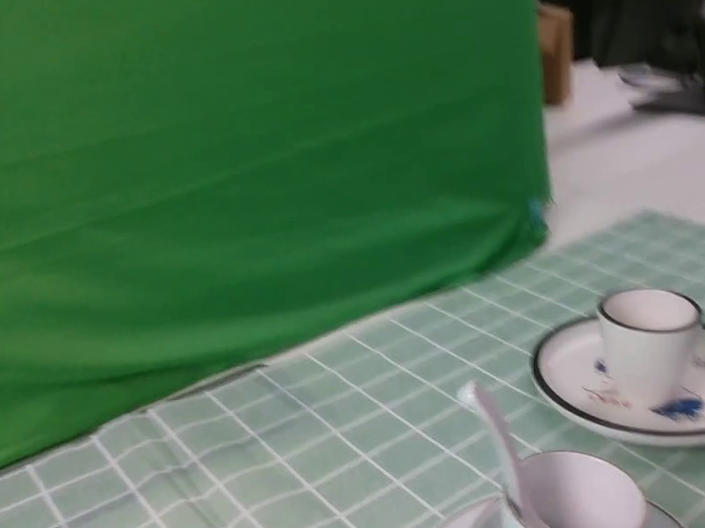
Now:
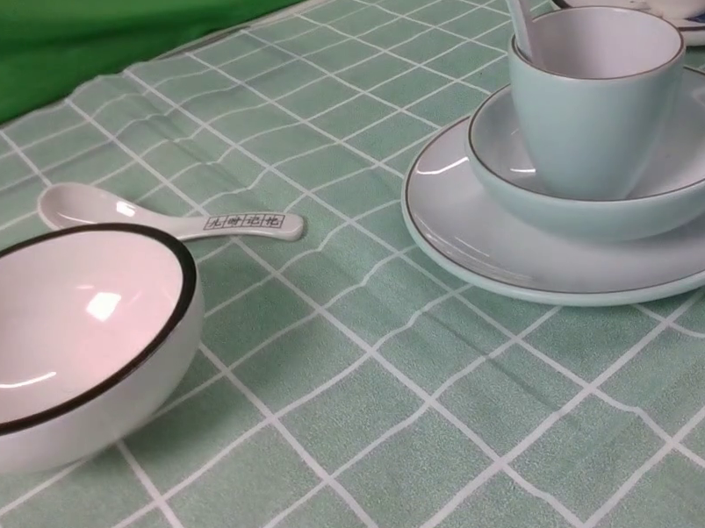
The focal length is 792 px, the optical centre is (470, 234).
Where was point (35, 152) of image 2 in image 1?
[61, 497]
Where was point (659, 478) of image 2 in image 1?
out of view
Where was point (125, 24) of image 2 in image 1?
[158, 365]
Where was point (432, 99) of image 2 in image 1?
[426, 473]
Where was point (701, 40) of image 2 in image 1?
[666, 443]
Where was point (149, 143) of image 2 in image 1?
[167, 501]
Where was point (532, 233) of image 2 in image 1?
out of view
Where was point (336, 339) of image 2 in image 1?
out of view
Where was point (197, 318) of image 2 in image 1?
out of view
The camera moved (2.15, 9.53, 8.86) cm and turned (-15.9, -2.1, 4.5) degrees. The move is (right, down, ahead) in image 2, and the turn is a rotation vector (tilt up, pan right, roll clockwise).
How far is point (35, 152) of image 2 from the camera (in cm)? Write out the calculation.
In image 1: (61, 497)
Lens distortion: small
Without the rotation = (61, 497) rotated by (15.9, 2.1, -4.5) degrees = (130, 293)
Disparity in y = 293 − 152 = 141 px
Pixels from centre = 293 − 234 = 59 px
Depth = (focal length × move down − pixels from centre × move ahead) ÷ disparity = (792 × 9.53 − 59 × 8.86) ÷ 141 = (7547.76 − 522.74) ÷ 141 = 7025.02 ÷ 141 = 49.8 cm
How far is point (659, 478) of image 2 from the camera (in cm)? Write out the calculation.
In image 1: out of view, so can't triangulate
Estimated depth ≈ 26.8 cm
